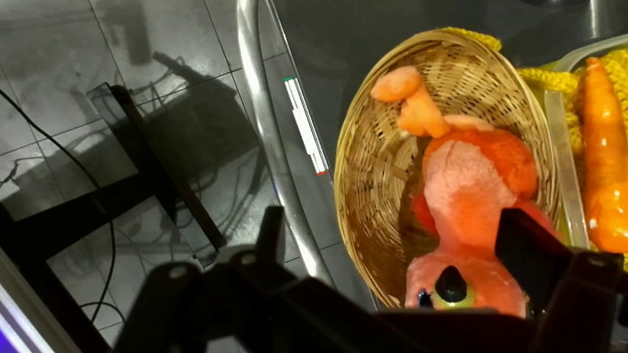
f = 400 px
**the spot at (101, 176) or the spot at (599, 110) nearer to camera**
the spot at (599, 110)

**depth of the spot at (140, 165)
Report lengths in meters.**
1.135 m

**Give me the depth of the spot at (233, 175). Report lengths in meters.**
1.260 m

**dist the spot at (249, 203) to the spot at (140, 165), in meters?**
0.342 m

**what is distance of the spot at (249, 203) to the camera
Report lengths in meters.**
1.280 m

